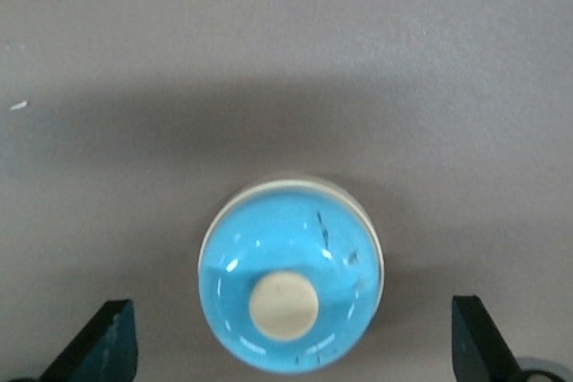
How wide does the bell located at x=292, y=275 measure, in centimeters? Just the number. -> 5.8
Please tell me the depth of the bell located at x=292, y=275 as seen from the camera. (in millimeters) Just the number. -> 159
